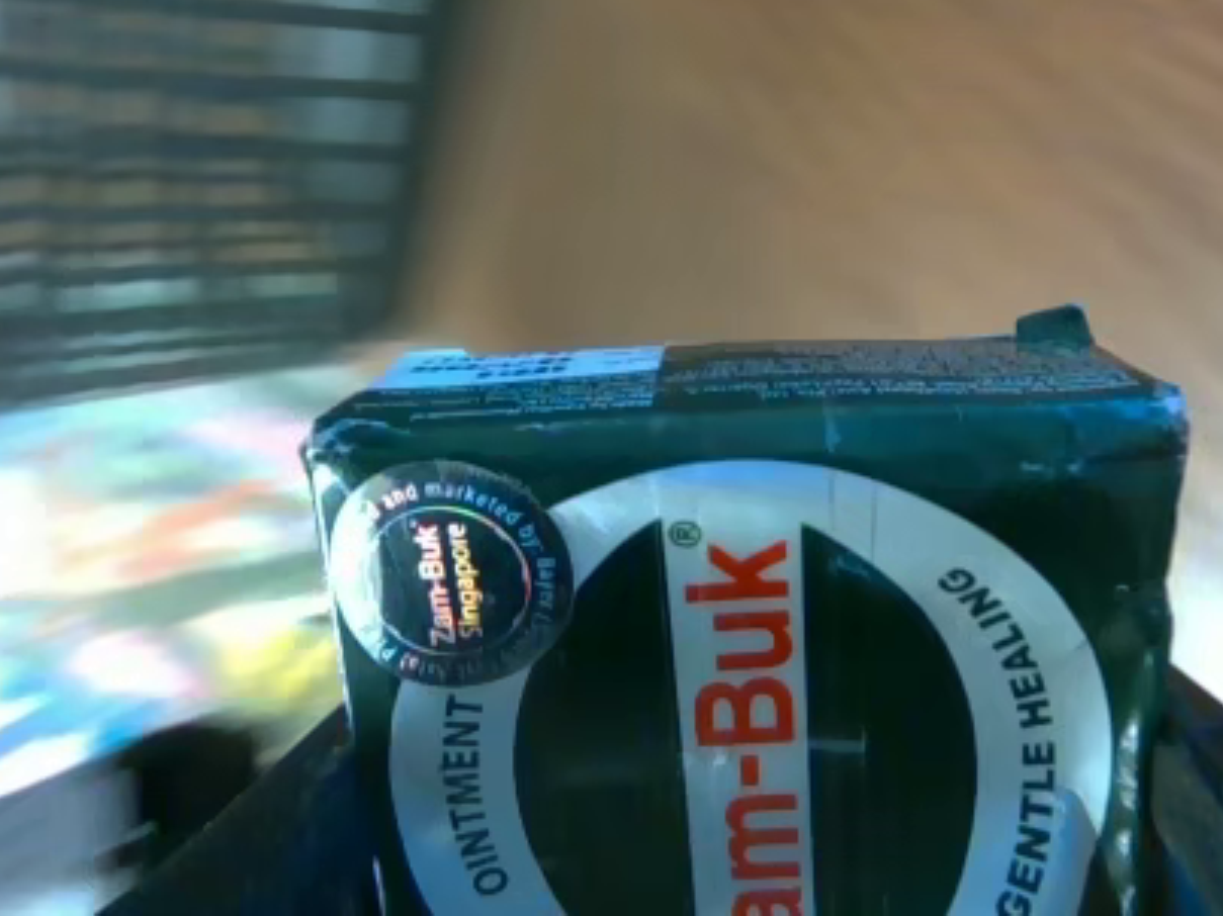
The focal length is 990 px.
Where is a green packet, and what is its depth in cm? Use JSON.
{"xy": [748, 577], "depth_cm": 6.5}
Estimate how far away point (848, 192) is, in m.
0.24
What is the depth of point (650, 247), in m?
0.33
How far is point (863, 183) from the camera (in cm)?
23.8
